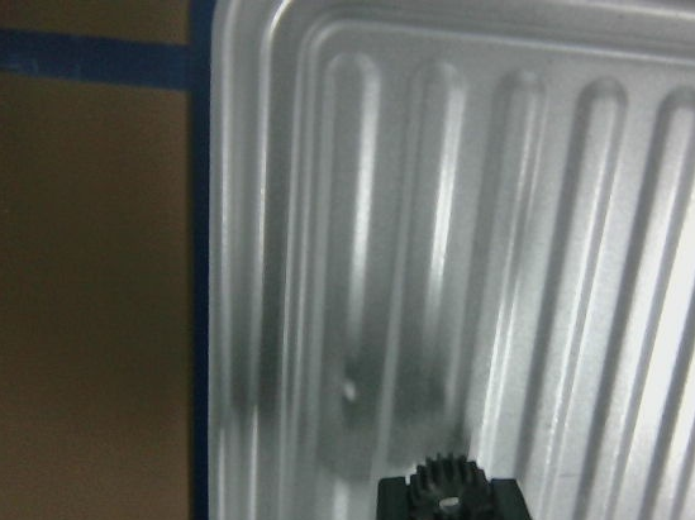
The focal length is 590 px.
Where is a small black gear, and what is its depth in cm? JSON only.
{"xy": [448, 490], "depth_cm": 14.4}
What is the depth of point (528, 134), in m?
0.14
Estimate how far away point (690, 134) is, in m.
0.15
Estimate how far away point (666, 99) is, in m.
0.14
